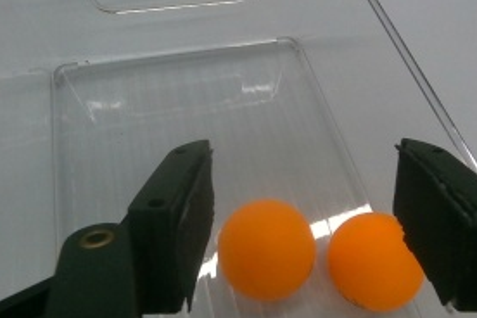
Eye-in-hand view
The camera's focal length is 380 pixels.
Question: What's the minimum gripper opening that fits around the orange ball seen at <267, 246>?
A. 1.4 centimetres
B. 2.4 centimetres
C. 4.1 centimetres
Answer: C.

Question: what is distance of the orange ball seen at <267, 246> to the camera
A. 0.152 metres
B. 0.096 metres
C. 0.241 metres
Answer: A.

